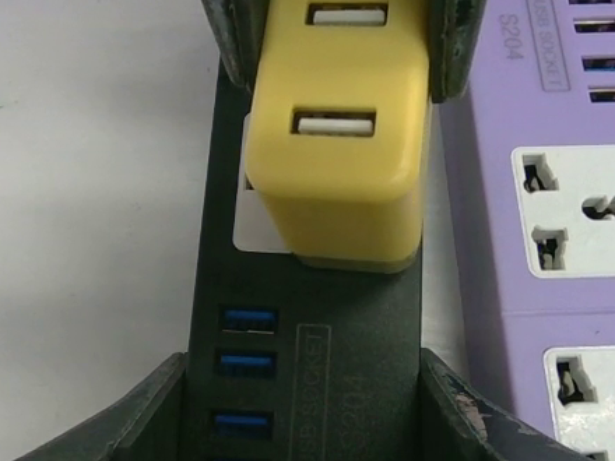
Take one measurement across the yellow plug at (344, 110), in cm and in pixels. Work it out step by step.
True size ≈ 2.6 cm
Endpoints: (251, 104), (428, 116)
Apparent size = sqrt((428 - 251)^2 + (116 - 104)^2) = 177 px
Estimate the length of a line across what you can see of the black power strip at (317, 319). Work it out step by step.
True size ≈ 4.7 cm
Endpoints: (192, 310), (420, 328)
Apparent size = sqrt((420 - 192)^2 + (328 - 310)^2) = 229 px
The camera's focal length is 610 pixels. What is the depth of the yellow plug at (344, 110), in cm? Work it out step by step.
Depth = focal length * true size / apparent size = 610 * 2.6 / 177 = 9.0 cm
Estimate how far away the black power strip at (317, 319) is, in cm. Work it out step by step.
Depth = focal length * true size / apparent size = 610 * 4.7 / 229 = 12.5 cm
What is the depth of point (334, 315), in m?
0.125
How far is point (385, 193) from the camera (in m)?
0.085
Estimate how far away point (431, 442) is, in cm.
11.5
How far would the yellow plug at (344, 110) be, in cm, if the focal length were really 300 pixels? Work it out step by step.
Depth = focal length * true size / apparent size = 300 * 2.6 / 177 = 4.4 cm
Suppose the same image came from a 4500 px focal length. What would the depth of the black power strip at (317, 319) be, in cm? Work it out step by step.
Depth = focal length * true size / apparent size = 4500 * 4.7 / 229 = 92.4 cm
